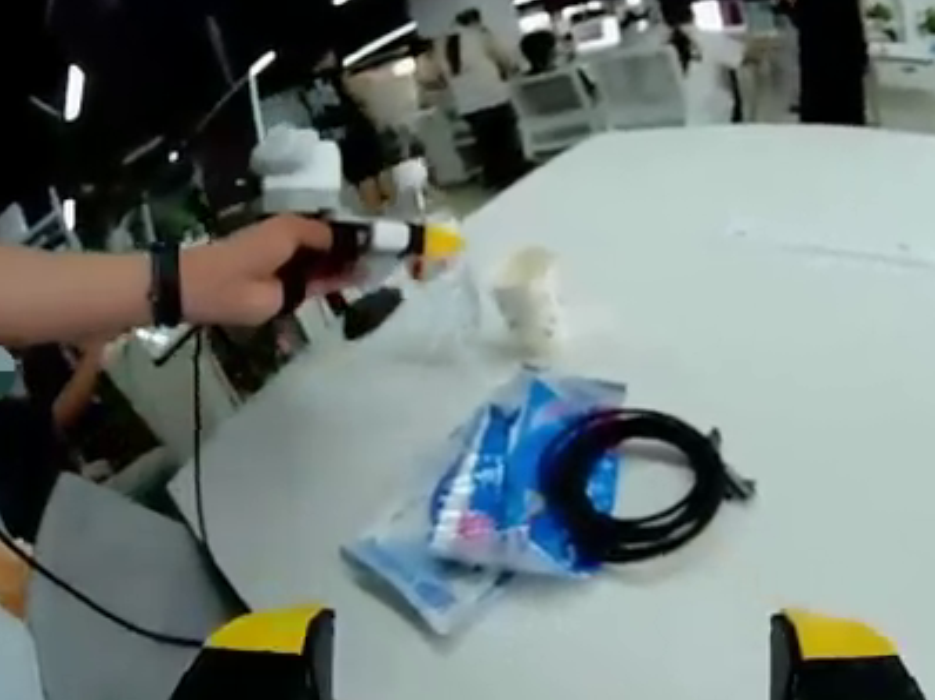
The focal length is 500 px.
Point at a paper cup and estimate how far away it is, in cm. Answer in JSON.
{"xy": [525, 290], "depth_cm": 41.1}
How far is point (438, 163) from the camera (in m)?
3.83
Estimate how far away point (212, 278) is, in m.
0.28
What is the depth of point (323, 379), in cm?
56.3
